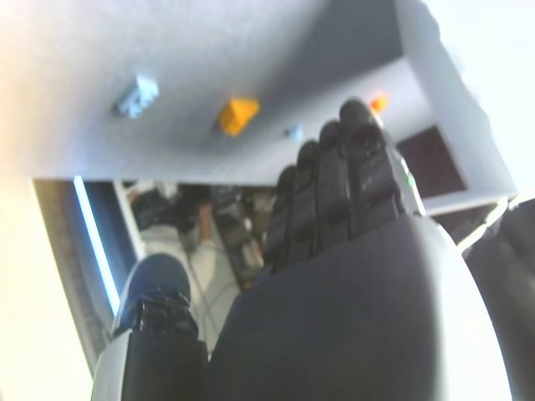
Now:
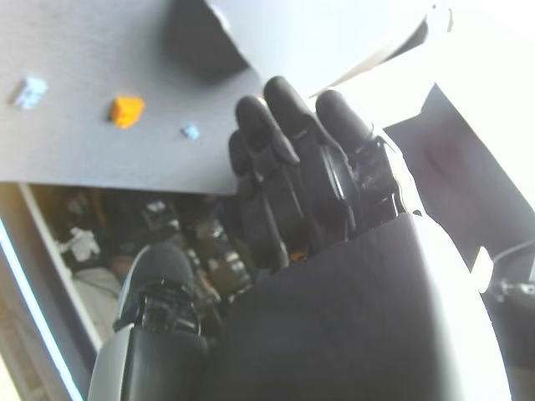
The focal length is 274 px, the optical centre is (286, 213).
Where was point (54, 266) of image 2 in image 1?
[136, 250]
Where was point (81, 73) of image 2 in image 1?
[200, 74]
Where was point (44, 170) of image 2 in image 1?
[140, 172]
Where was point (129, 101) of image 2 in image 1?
[243, 103]
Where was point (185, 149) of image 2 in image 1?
[282, 149]
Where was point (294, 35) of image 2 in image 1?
out of view
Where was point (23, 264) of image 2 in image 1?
[108, 248]
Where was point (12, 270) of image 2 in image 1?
[98, 254]
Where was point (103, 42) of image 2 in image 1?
[236, 35]
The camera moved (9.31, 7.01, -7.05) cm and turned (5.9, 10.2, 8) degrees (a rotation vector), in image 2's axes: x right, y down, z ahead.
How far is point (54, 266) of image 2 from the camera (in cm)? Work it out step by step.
Match in image 1: (136, 250)
Lens distortion: small
Without the rotation = (136, 250) rotated by (-5.9, -10.2, -8) degrees = (70, 314)
Shift in y = 314 - 266 = 48 px
Pixels from centre = 314 - 213 = 101 px
Depth = (focal length * move down - pixels from centre * move ahead) / shift = (274 * 7.01 - 101 * (-7.05)) / 48 = (1920.74 - (-712.05)) / 48 = 2632.79 / 48 = 54.8 cm
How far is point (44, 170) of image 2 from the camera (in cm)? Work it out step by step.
Match in image 1: (140, 172)
Lens distortion: small
Without the rotation = (140, 172) rotated by (-5.9, -10.2, -8) degrees = (68, 224)
Shift in y = 224 - 170 = 54 px
Pixels from centre = 224 - 213 = 11 px
Depth = (focal length * move down - pixels from centre * move ahead) / shift = (274 * 7.01 - 11 * (-7.05)) / 54 = (1920.74 - (-77.55)) / 54 = 1998.29 / 54 = 37.0 cm
